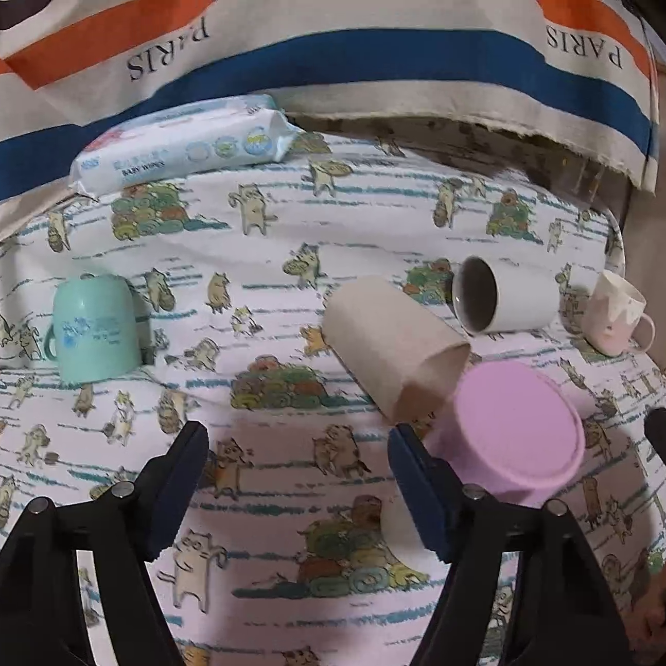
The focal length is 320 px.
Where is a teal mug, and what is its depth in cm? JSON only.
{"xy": [91, 328], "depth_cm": 22.9}
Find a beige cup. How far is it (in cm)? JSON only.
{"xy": [403, 354], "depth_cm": 18.6}
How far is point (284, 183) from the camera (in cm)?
25.1
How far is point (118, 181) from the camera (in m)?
0.225
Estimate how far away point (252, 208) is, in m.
0.265
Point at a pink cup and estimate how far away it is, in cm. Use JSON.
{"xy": [506, 431], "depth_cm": 9.1}
